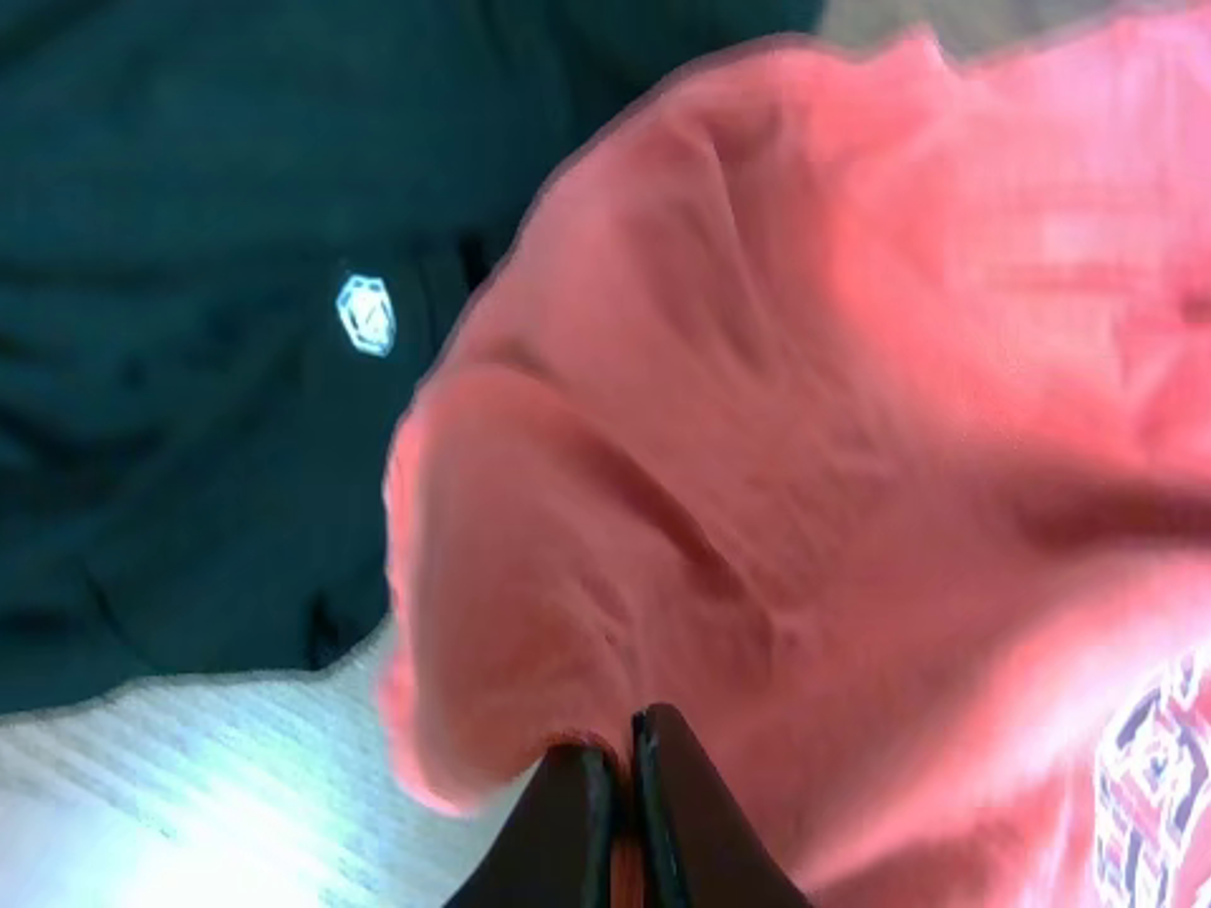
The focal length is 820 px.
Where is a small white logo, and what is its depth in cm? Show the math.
Location: (364, 301)
Endpoints: (354, 275), (381, 356)
Span in pixels = √((381 - 354)² + (356 - 275)²) = 85 px
True span ≈ 2.6 cm
Depth = focal length · true span / span in pixels = 820 · 2.6 / 85 = 25.1 cm
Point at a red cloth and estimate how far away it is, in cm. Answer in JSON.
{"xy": [876, 455], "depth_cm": 29.9}
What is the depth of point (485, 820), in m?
0.260
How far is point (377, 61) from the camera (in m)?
0.281
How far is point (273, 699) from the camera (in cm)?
25.2
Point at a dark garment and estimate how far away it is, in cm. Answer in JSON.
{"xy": [119, 175], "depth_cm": 25.8}
